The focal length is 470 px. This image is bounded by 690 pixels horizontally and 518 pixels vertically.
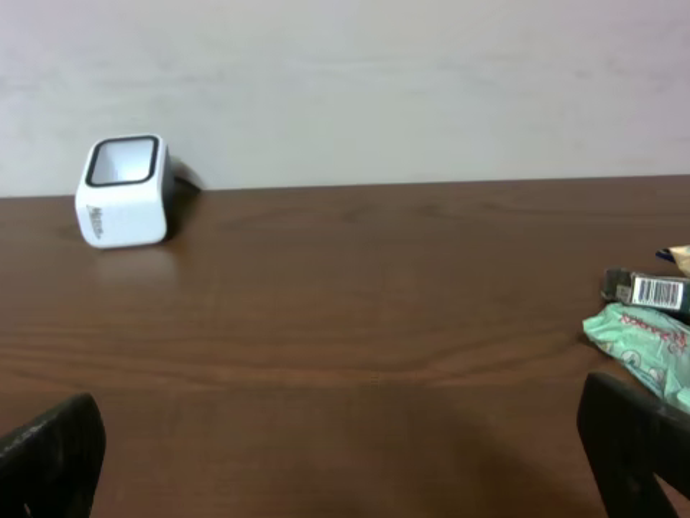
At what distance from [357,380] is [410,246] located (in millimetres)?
195

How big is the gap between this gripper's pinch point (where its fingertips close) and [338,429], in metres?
0.211

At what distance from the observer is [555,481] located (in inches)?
10.25

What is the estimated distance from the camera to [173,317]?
39.4 centimetres

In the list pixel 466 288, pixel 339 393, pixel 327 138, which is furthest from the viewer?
pixel 327 138

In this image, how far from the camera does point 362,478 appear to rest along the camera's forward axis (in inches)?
10.40

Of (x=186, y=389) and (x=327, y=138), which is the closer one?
(x=186, y=389)

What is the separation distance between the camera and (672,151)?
1.973ft

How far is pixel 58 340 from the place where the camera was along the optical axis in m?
0.372

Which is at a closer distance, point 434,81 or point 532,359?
point 532,359

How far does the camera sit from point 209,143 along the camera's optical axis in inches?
23.07

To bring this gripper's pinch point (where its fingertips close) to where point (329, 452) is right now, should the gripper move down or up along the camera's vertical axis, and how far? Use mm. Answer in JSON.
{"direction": "down", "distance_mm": 81}

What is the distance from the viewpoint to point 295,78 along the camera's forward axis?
545 mm

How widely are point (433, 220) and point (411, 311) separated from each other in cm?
17.0

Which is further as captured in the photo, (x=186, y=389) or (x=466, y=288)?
(x=466, y=288)

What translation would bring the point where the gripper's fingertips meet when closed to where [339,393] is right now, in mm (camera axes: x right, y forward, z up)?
(0, 224, -57)

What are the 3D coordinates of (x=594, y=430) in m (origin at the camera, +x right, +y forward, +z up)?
(0.047, 0.089, -0.032)

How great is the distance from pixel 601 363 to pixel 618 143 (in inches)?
14.83

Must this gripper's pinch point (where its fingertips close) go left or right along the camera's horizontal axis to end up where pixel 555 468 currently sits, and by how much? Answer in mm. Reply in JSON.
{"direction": "right", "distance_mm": 123}

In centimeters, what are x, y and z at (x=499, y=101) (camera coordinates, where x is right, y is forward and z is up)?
(18.5, 56.4, 18.9)

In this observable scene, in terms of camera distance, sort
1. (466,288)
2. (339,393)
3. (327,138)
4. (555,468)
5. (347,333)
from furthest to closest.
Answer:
(327,138) > (466,288) > (347,333) > (339,393) > (555,468)

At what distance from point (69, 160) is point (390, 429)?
547mm

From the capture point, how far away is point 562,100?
565mm

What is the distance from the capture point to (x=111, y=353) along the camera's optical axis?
1.177 feet

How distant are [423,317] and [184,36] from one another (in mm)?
410

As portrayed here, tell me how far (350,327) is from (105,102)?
0.426 meters

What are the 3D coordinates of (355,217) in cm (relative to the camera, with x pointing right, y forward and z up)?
(1.2, 54.5, 4.8)
